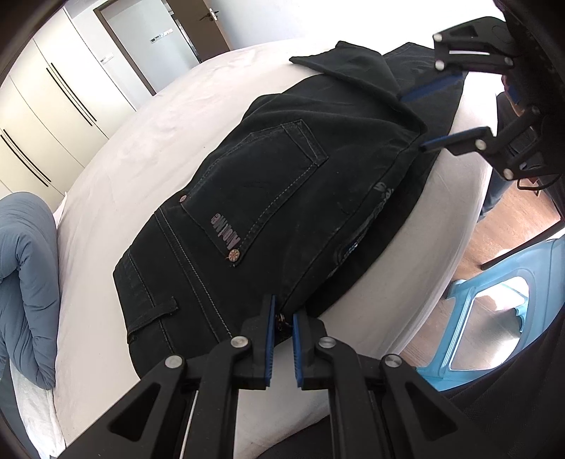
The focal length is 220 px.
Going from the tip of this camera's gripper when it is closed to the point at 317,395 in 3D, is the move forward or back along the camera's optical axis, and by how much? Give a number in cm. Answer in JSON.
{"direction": "back", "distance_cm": 3.4}

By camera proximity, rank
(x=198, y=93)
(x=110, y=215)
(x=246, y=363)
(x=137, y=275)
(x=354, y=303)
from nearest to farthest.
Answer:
(x=246, y=363), (x=354, y=303), (x=137, y=275), (x=110, y=215), (x=198, y=93)

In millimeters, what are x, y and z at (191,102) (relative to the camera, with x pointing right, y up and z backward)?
(-236, 359, -436)

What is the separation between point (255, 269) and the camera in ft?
0.456

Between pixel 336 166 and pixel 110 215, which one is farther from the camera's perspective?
pixel 110 215

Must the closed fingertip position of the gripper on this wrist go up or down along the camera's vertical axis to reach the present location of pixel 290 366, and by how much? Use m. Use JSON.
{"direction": "down", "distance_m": 0.037}

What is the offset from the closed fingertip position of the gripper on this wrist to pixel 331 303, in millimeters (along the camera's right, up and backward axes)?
(29, -2, 9)

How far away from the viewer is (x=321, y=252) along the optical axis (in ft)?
0.399

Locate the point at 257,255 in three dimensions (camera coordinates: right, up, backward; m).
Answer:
(-0.017, -0.009, -0.142)

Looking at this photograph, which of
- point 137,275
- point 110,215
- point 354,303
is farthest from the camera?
point 110,215

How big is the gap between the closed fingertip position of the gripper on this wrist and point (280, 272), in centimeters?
1.6

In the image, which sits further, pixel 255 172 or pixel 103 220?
pixel 103 220

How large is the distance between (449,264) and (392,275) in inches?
1.60

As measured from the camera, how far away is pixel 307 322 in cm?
9.6

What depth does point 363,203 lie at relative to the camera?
0.414 feet

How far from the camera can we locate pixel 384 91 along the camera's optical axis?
181 millimetres

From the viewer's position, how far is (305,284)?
0.118m

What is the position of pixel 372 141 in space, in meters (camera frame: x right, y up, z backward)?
(0.072, 0.081, -0.152)

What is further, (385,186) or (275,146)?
(275,146)

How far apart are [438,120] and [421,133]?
0.159 feet

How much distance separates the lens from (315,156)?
0.158 meters

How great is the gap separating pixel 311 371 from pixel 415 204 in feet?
0.427

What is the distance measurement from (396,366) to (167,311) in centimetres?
15.0

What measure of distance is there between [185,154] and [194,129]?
8.4cm

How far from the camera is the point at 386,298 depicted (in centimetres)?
11.1

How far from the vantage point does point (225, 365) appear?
6.2 cm

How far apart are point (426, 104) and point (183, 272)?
31.1 cm
